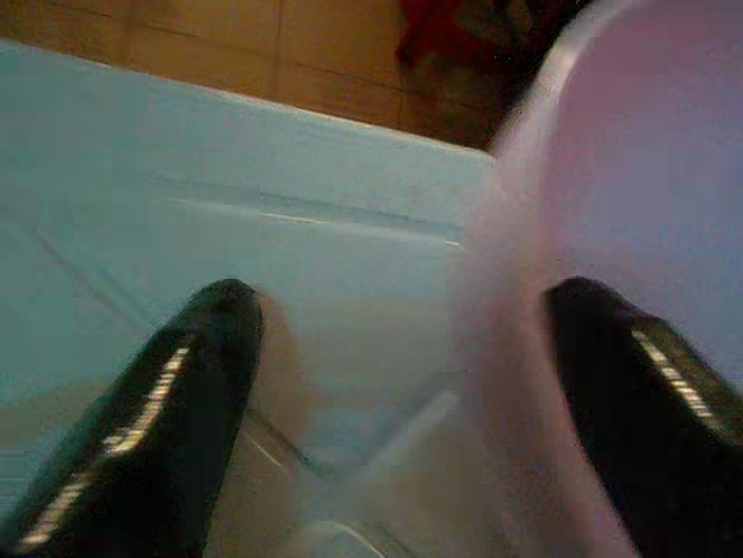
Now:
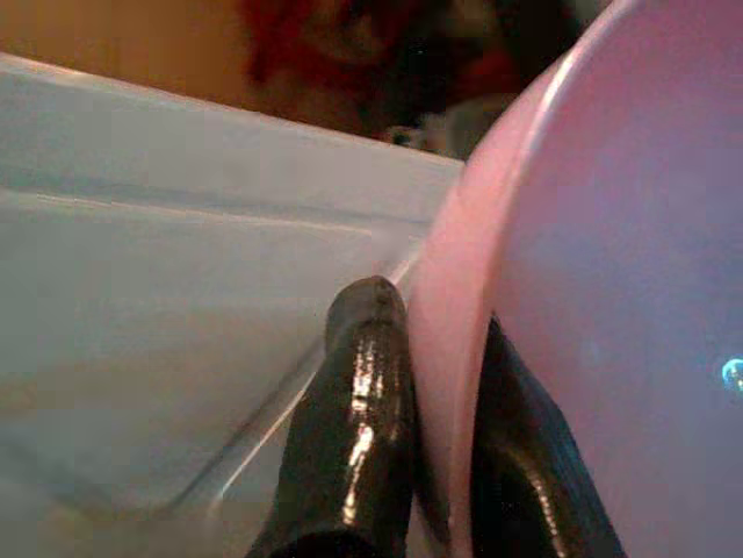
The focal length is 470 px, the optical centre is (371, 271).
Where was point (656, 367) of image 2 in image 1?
out of view
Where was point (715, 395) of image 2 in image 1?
out of view
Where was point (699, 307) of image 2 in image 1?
out of view
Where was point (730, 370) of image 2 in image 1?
out of view
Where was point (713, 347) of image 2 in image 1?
out of view
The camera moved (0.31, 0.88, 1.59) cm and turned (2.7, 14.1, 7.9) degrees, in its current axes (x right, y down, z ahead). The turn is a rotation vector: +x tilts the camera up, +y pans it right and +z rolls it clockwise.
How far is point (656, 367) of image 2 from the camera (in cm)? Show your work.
Match in image 1: out of view, so can't triangulate
Depth by eye ≈ 13.4 cm
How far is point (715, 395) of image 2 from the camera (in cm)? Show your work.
Match in image 1: out of view, so can't triangulate
Depth by eye ≈ 13.7 cm
